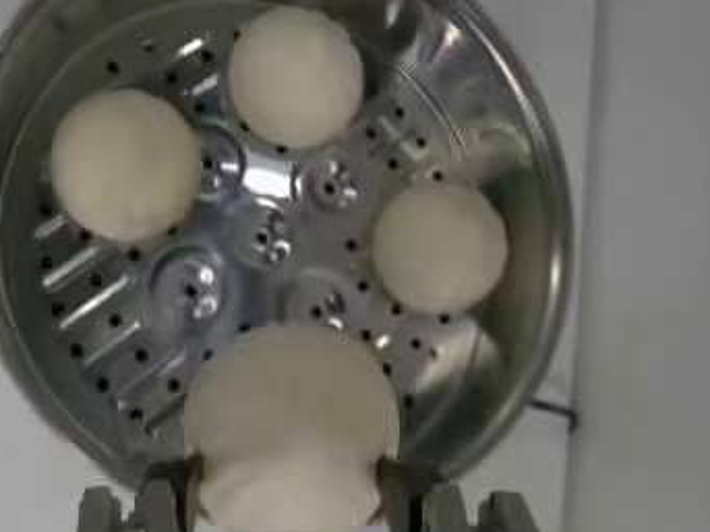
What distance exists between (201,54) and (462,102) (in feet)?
0.508

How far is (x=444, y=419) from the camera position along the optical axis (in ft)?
1.262

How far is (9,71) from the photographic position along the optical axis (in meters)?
0.286

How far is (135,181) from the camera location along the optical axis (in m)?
0.325

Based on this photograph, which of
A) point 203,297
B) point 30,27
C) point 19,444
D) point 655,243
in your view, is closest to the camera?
point 30,27

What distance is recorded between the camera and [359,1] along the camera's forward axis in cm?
39.7

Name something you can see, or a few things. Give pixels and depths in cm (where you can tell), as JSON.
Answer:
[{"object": "perforated tray", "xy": [210, 301], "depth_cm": 36.5}, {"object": "held baozi", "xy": [288, 425]}]

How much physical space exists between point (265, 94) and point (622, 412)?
1.271 ft

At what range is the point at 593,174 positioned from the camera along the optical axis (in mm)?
673

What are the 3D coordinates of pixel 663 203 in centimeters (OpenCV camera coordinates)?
(24.4, -4.8, 58.8)

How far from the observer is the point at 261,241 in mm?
385

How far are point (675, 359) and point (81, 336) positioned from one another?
42.6 centimetres

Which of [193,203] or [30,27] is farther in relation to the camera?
[193,203]

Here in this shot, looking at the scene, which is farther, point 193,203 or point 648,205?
point 648,205

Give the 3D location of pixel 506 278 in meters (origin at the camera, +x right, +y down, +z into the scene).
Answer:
(0.085, 0.008, 0.407)

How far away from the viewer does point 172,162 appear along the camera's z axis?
338 mm

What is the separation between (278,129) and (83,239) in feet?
0.401

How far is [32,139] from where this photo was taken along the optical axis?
340 millimetres
